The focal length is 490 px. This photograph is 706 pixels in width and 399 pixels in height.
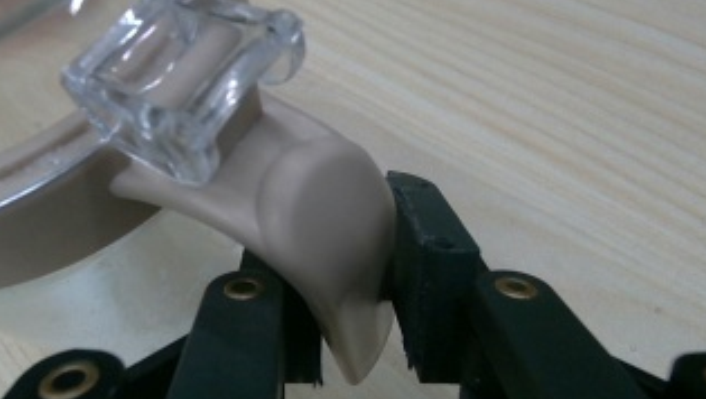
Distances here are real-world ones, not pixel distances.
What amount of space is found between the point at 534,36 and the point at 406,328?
14.3 cm

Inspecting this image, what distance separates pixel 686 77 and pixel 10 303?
9.08 inches

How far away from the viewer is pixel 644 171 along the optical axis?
0.157 metres

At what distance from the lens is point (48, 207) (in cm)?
7.4

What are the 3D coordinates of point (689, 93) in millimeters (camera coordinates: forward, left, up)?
(171, -112, 36)

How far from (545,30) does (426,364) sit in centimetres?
15.2

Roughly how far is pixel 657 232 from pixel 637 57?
6.9 cm

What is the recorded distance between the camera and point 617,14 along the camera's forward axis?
0.190 meters

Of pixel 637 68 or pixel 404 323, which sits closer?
pixel 404 323

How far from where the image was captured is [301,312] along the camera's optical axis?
7.9 cm

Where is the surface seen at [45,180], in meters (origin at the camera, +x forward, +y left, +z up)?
(0.071, 0.047, 0.003)

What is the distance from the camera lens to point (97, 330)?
0.443 feet

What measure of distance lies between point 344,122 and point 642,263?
0.320 ft

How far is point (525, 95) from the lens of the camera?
0.172 meters

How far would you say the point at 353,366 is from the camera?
0.294ft

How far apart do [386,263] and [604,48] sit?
0.141 metres

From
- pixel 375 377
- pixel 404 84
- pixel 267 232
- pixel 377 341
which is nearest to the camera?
pixel 267 232

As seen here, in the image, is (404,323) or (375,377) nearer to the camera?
(404,323)

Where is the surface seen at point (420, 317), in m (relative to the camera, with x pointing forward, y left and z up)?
(0.078, -0.010, -0.018)

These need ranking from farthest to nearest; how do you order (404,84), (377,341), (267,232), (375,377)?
1. (404,84)
2. (375,377)
3. (377,341)
4. (267,232)

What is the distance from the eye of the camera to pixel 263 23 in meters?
0.075

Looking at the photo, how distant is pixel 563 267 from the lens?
14.2 cm

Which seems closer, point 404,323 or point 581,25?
point 404,323
